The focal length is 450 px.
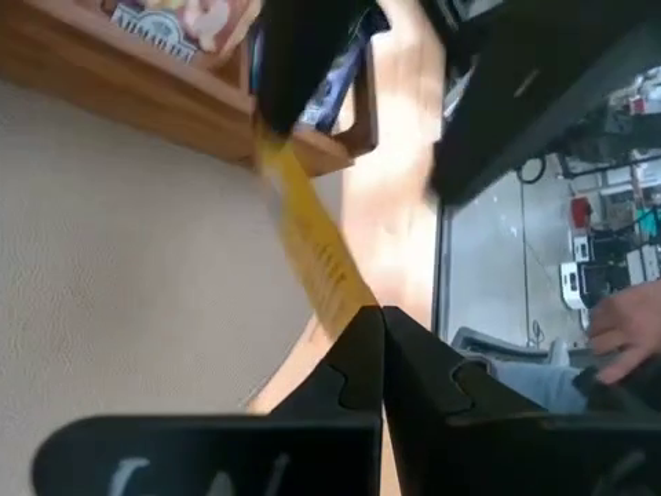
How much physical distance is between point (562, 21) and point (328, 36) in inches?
2.24

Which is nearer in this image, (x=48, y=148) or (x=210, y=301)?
(x=48, y=148)

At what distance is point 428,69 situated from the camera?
0.518m

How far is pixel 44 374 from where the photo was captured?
6.11 inches

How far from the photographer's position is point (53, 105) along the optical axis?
0.564 feet

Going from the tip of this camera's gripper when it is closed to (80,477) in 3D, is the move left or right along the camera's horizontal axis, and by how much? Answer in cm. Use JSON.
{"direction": "left", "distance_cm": 3.2}

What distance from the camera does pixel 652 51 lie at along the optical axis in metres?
0.091

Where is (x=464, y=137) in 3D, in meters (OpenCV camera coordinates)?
(0.034, -0.028, 0.110)

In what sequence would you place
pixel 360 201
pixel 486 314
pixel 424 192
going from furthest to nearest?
1. pixel 486 314
2. pixel 424 192
3. pixel 360 201

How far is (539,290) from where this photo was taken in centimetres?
412.2

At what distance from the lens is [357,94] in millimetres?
247

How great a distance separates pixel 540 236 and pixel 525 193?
0.543 meters

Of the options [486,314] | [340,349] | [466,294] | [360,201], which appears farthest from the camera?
[486,314]

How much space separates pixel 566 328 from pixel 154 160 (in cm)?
524.0

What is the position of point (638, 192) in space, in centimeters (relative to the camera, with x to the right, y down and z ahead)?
(323.7, -58.7, 457.5)

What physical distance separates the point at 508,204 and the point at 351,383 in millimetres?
4028

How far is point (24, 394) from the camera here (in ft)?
0.491

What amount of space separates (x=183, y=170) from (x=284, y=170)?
107mm

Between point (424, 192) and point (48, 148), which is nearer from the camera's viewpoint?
point (48, 148)

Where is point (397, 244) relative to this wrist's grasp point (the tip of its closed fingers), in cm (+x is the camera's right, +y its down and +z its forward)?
(4.5, -2.3, 27.4)

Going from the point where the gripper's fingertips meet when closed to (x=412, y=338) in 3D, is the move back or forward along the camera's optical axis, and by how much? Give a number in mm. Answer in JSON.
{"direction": "back", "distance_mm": 24}

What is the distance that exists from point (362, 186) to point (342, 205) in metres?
0.037

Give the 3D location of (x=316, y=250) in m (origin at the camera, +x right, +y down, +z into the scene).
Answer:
(-0.004, 0.001, 0.120)

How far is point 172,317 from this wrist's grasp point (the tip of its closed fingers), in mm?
122

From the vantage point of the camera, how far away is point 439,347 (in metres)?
0.081

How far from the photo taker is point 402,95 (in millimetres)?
441

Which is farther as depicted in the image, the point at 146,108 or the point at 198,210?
the point at 198,210
